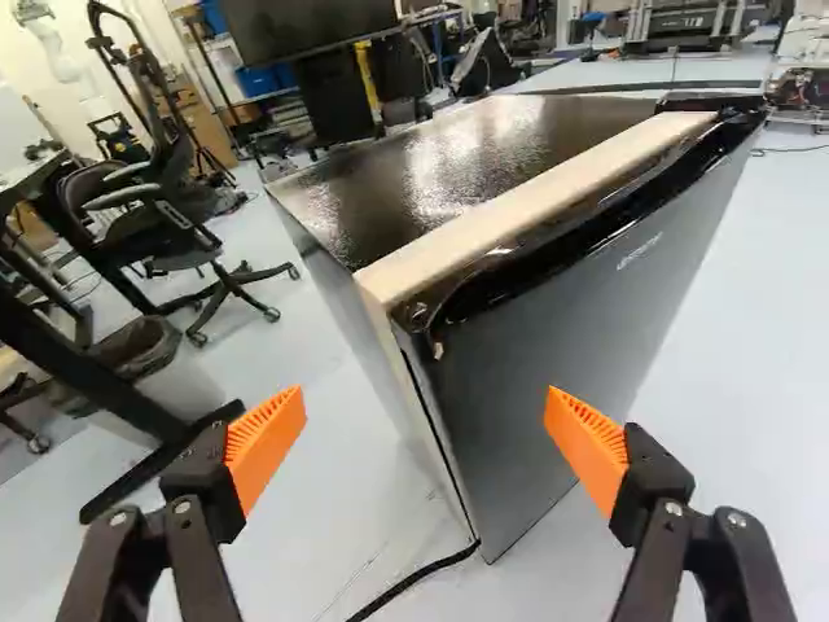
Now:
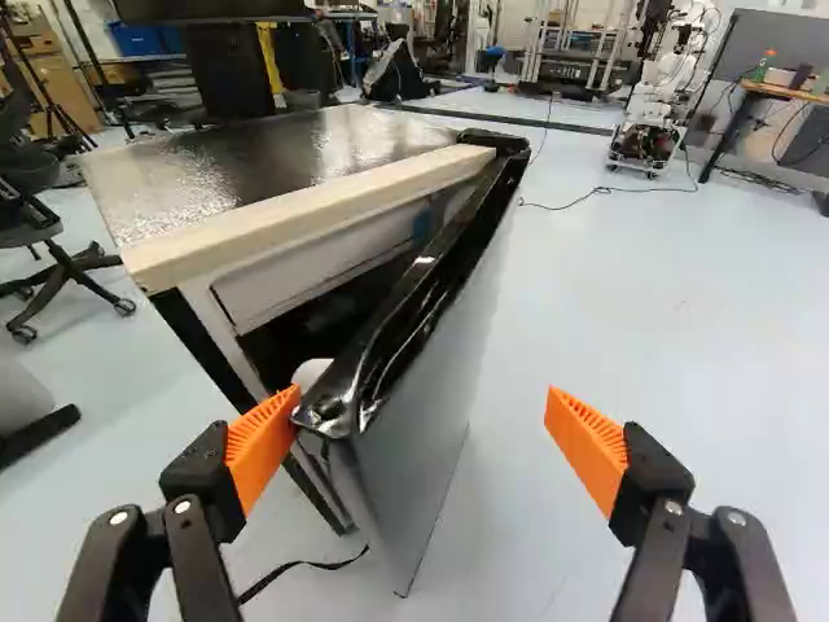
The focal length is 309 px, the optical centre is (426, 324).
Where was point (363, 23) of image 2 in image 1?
[448, 22]
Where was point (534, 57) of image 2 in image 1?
[642, 14]
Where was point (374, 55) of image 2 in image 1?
[462, 50]
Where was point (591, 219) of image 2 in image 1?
[744, 189]
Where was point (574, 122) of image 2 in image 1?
[700, 77]
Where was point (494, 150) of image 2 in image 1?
[714, 115]
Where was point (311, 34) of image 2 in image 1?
[404, 43]
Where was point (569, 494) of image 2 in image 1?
hidden
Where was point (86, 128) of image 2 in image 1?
[226, 165]
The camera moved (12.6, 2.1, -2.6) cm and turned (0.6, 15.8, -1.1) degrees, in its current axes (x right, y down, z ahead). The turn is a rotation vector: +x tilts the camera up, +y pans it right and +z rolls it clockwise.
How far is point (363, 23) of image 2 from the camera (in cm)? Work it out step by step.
Match in image 1: (448, 22)
Lens distortion: small
With the camera's turn undone = (448, 22) rotated by (-0.6, -15.8, 1.1) degrees = (368, 23)
Shift in x = 368 - 363 = 5 px, too small to triangulate
Depth by eye ≈ 515.2 cm
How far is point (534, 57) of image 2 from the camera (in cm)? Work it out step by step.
Match in image 1: (642, 14)
Lens distortion: too large to triangulate
Depth by eye ≈ 466.0 cm
